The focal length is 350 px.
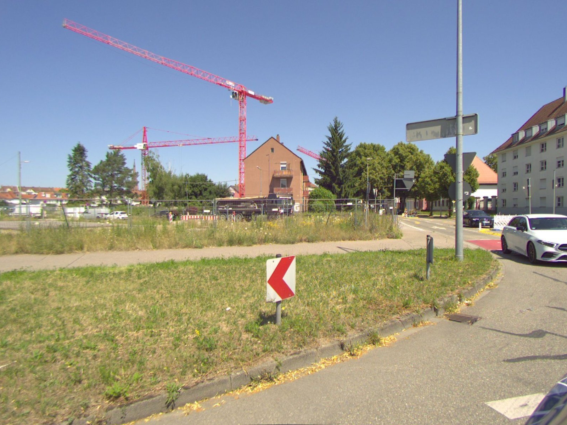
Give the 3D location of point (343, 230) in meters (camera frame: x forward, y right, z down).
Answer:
(16.54, 2.81, 0.81)

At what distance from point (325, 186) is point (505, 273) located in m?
54.3

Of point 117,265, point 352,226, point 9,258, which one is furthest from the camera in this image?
point 352,226

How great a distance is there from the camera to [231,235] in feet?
48.0

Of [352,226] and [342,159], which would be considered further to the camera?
[342,159]

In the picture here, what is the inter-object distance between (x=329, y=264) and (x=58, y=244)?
9752 millimetres

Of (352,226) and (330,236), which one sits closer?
(330,236)

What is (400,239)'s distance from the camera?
16.2 m

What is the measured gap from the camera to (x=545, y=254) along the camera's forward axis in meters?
9.83

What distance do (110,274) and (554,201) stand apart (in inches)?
2477

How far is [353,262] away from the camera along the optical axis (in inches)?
364

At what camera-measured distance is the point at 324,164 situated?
69.0m

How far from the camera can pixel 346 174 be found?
65.7m

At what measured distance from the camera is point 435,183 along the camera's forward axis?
64905 millimetres

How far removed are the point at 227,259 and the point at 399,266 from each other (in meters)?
4.57

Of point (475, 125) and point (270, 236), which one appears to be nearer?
point (475, 125)

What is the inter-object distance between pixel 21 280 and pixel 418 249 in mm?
11030

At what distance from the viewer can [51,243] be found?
1253 centimetres

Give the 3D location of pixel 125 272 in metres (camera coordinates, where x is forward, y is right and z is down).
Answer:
(8.45, -3.78, 1.37)

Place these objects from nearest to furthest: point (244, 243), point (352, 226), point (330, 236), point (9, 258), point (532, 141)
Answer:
point (9, 258), point (244, 243), point (330, 236), point (352, 226), point (532, 141)

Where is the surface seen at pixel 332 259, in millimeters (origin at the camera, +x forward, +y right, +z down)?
(9429, 1315, 1218)

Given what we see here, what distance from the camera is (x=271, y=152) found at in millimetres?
58365

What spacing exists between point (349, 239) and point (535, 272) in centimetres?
841
